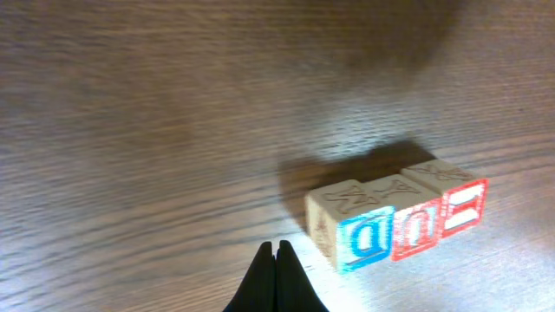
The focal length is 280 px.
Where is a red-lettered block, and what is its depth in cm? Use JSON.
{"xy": [461, 186], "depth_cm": 14.2}
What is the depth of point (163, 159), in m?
0.115
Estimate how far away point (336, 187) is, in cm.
14.7
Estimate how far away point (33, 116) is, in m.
0.095
